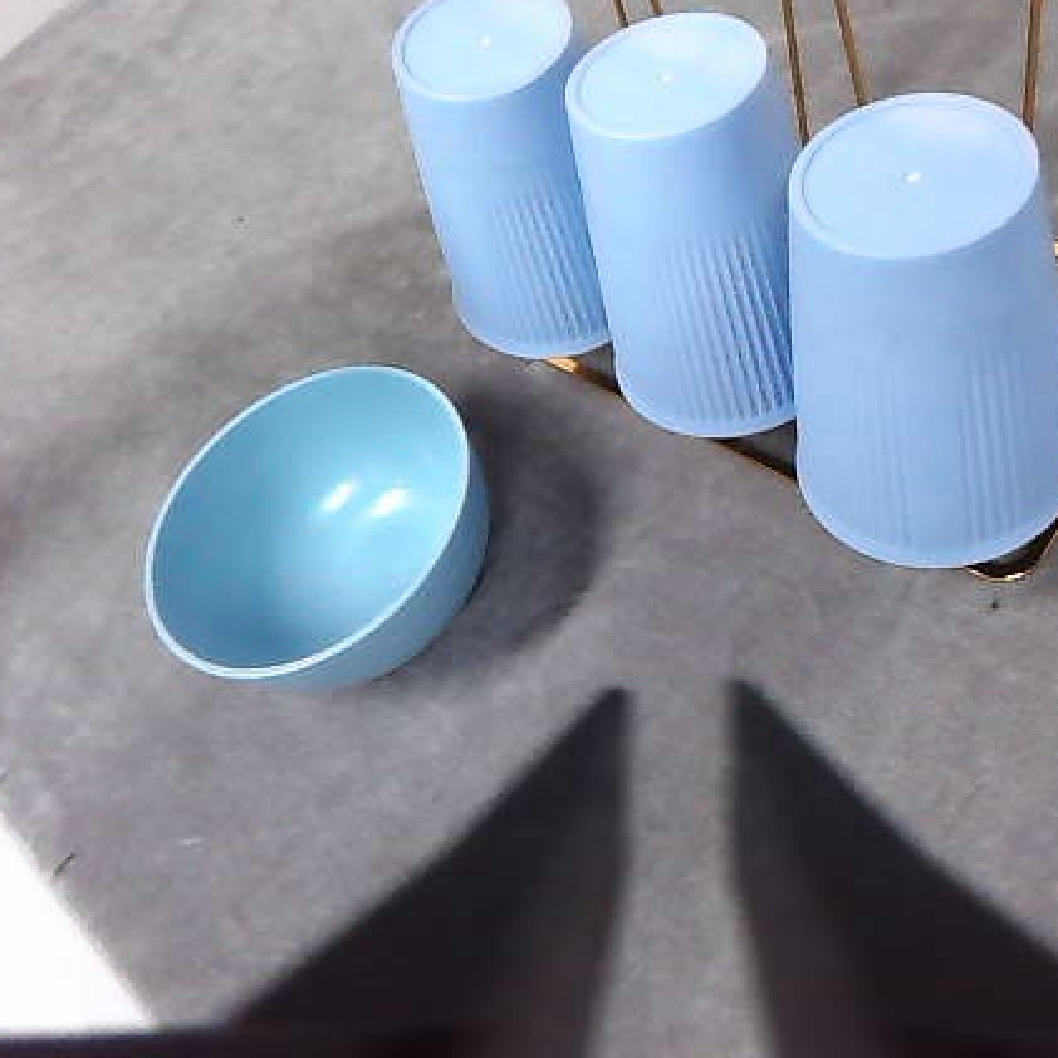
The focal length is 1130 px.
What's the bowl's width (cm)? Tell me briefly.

Side to side, the width of the bowl is about 11.8 centimeters.

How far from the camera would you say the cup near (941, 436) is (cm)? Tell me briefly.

The z-distance from the camera to the cup near (941, 436) is 27.9 centimeters.

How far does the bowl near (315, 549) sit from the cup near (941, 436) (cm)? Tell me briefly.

Measured point to point, the cup near (941, 436) and the bowl near (315, 549) are 25.4 centimeters apart.

